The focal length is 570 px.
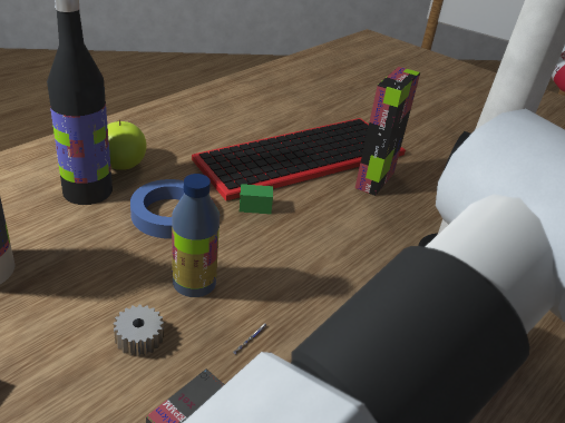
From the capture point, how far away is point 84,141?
2.499ft

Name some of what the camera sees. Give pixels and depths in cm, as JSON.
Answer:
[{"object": "block", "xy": [255, 198], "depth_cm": 84.0}]

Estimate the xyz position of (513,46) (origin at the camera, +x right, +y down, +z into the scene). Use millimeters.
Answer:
(244, -177, 628)

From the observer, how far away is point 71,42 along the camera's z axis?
69.7 centimetres

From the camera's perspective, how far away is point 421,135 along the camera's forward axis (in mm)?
1110

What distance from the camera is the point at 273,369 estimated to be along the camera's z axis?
259 millimetres

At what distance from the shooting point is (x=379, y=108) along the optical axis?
2.778 feet

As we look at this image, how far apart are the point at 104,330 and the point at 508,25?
1327 mm

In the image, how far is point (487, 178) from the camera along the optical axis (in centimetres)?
28.6

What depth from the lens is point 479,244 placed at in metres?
0.261

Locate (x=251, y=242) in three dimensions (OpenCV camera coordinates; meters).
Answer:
(-0.046, 0.043, 0.801)

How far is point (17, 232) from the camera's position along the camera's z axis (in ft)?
2.491

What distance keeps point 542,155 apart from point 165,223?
57.3 centimetres
